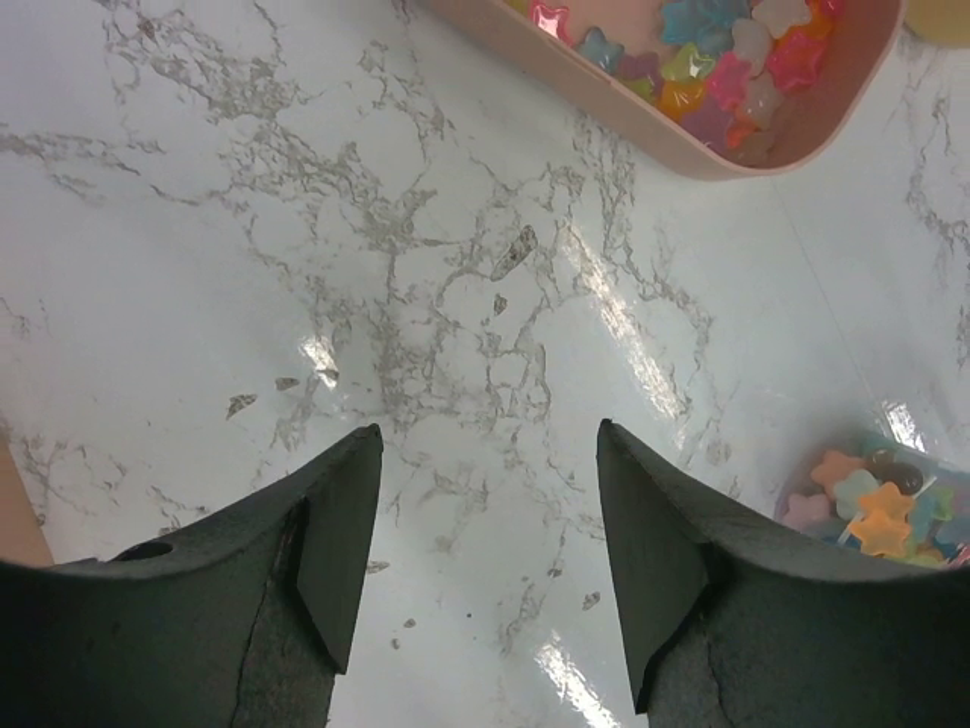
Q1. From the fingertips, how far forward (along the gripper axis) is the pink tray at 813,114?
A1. 13.6 cm

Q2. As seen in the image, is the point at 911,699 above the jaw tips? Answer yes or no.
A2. No

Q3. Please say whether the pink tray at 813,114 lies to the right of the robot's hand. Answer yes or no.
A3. Yes

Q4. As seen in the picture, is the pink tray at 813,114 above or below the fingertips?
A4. Above

